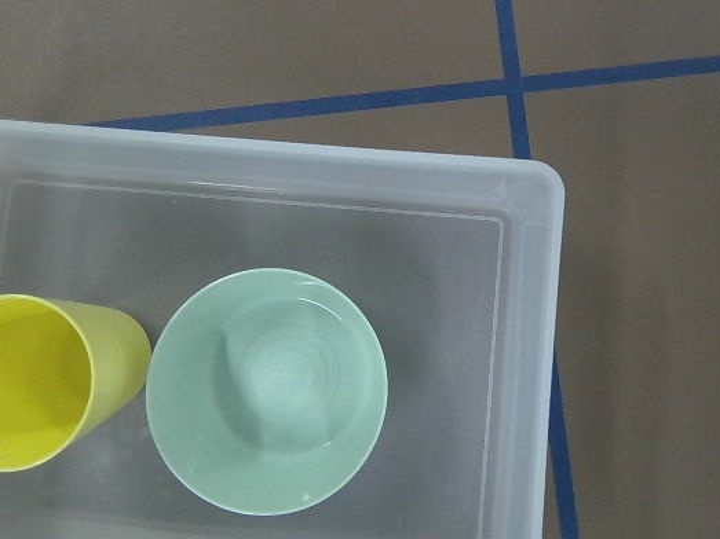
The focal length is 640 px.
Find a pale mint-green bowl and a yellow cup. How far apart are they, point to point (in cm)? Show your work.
Pale mint-green bowl: pixel (267, 384), depth ~ 36.3 cm
Yellow cup: pixel (75, 359), depth ~ 35.8 cm
Gap across the image ~ 10.8 cm
Depth gap = 36.3 - 35.8 = 0.5 cm
Straight-line distance = sqrt(gap across the image**2 + depth gap**2) = sqrt(10.8**2 + 0.5**2) = 10.8 cm
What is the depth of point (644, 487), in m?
0.356
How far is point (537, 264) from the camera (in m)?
0.307
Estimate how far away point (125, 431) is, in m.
0.362
